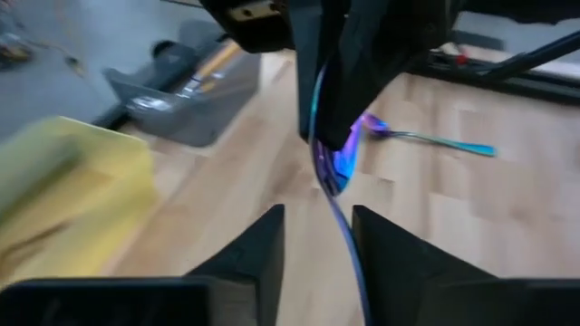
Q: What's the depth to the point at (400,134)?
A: It's roughly 41.4 centimeters from the lens.
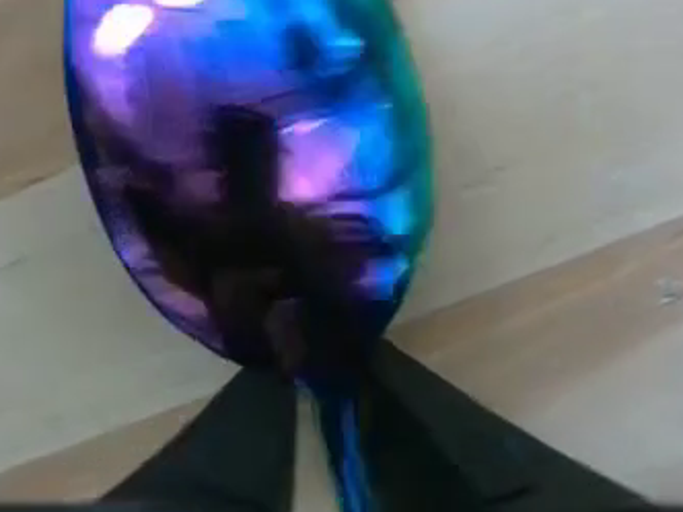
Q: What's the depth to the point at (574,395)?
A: It's roughly 10.8 centimeters from the lens.
